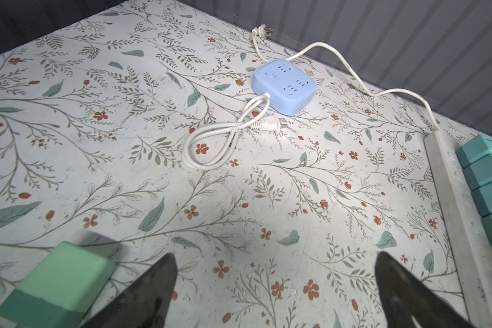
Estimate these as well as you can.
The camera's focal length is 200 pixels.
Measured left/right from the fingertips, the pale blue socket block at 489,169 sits 31.8 cm to the right.
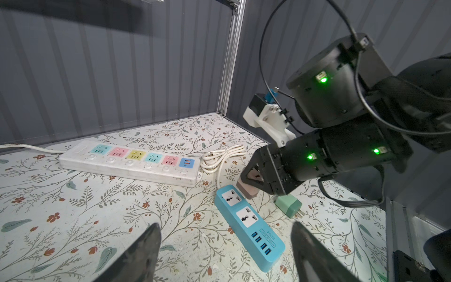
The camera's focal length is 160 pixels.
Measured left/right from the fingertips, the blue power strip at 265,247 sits 6.9 cm to the right.
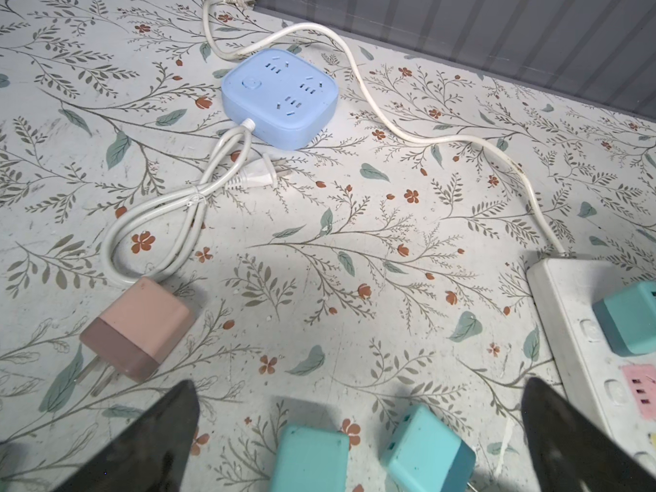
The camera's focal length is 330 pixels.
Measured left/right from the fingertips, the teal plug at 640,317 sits 20.5 cm to the right.
